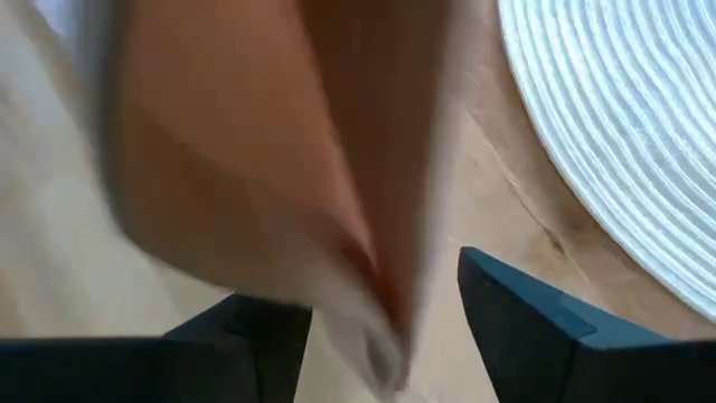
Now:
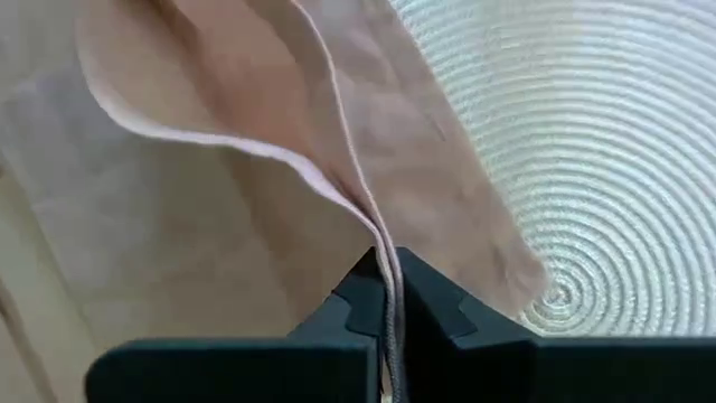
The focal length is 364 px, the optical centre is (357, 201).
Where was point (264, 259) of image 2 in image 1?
out of view
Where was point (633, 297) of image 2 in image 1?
out of view
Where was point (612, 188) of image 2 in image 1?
out of view
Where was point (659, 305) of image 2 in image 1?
out of view
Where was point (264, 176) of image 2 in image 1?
out of view
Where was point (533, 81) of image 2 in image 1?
out of view
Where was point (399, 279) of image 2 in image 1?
on the gripper
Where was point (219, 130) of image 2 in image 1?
out of view
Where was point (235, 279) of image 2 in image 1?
out of view
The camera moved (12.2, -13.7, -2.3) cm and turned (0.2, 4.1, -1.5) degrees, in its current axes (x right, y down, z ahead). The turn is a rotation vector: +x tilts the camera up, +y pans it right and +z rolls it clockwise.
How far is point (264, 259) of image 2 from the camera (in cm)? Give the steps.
In image 1: out of view, so can't triangulate
Depth by eye ≈ 18.0 cm
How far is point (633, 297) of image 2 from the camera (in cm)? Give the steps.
In image 1: out of view, so can't triangulate
Depth by eye ≈ 16.4 cm
